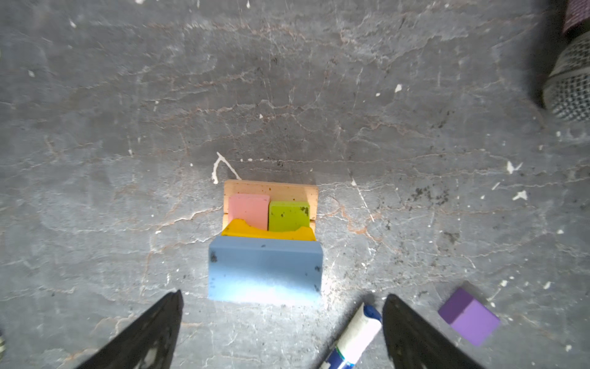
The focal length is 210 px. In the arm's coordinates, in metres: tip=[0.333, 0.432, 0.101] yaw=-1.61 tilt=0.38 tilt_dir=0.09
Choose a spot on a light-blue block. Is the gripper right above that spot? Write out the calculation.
Light-blue block: pixel (265, 271)
Spot straight below the gripper: (282, 285)
Gap right in the image ≈ -0.008 m
Gap up in the image ≈ 0.008 m
Image right, in the arm's axes = (cos(yaw), sin(yaw)) = (cos(-1.61), sin(-1.61)) = (-0.039, -0.999)
Image up, in the arm's axes = (-sin(yaw), cos(yaw)) = (0.999, -0.039)
Move = gap right × image right + gap up × image up = -0.008 × (-0.039, -0.999) + 0.008 × (0.999, -0.039) = (0.008, 0.008) m
New position = tip + move = (0.333, 0.432) + (0.008, 0.008) = (0.341, 0.440) m
Distance to move = √(0.008² + 0.008²) = 0.011 m
Lined up (within 0.02 m)? 0.011 < 0.02, so yes
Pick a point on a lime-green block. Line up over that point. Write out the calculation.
Lime-green block: pixel (287, 213)
Spot straight below the gripper: (282, 285)
Gap right in the image ≈ 0.003 m
Gap up in the image ≈ 0.026 m
Image right, in the arm's axes = (cos(yaw), sin(yaw)) = (cos(-1.61), sin(-1.61)) = (-0.039, -0.999)
Image up, in the arm's axes = (-sin(yaw), cos(yaw)) = (0.999, -0.039)
Move = gap right × image right + gap up × image up = 0.003 × (-0.039, -0.999) + 0.026 × (0.999, -0.039) = (0.026, -0.004) m
New position = tip + move = (0.333, 0.432) + (0.026, -0.004) = (0.359, 0.428) m
Distance to move = √(0.026² + (-0.004)²) = 0.026 m
Lined up before the move (within 0.02 m)? 0.026 ≥ 0.02, so no
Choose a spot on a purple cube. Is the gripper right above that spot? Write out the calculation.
Purple cube: pixel (470, 318)
Spot straight below the gripper: (282, 285)
Gap right in the image ≈ 0.153 m
Gap up in the image ≈ -0.058 m
Image right, in the arm's axes = (cos(yaw), sin(yaw)) = (cos(-1.61), sin(-1.61)) = (-0.039, -0.999)
Image up, in the arm's axes = (-sin(yaw), cos(yaw)) = (0.999, -0.039)
Move = gap right × image right + gap up × image up = 0.153 × (-0.039, -0.999) + (-0.058) × (0.999, -0.039) = (-0.064, -0.151) m
New position = tip + move = (0.333, 0.432) + (-0.064, -0.151) = (0.269, 0.281) m
Distance to move = √((-0.064)² + (-0.151)²) = 0.164 m
Lined up (within 0.02 m)? 0.164 ≥ 0.02, so no
